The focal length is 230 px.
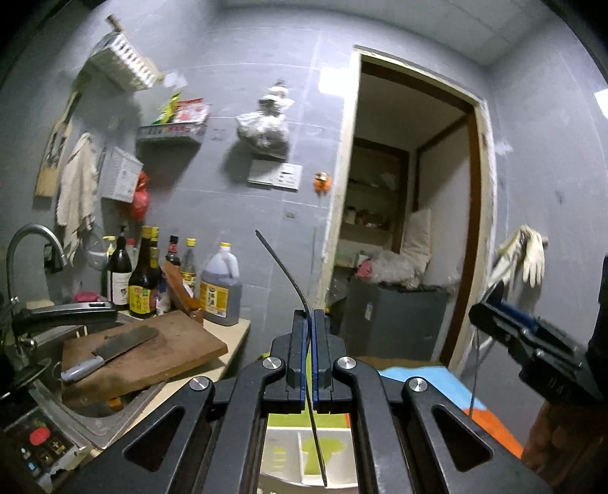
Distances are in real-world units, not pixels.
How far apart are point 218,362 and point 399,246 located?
185.8 cm

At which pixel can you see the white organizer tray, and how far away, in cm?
[293,448], 16.7 cm

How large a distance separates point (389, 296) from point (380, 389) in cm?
118.5

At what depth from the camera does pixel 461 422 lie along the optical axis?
0.043m

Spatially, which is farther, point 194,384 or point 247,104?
point 247,104

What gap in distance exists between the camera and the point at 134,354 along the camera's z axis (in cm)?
34.5

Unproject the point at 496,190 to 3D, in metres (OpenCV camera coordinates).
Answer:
(0.884, -0.303, 0.779)

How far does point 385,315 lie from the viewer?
1.164 metres

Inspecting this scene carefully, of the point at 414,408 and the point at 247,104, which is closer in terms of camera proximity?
the point at 414,408

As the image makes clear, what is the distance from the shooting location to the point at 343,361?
0.261ft

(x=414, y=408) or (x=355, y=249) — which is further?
(x=355, y=249)

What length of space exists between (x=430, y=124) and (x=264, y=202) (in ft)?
5.474

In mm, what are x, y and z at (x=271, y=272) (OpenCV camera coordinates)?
(-113, 54, 767)

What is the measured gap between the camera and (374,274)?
1.310m

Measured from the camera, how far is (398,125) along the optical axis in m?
1.749

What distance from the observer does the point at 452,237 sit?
1.272 metres

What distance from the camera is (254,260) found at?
0.761 meters

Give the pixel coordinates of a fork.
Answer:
(289, 274)

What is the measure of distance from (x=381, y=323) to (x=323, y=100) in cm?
109.0
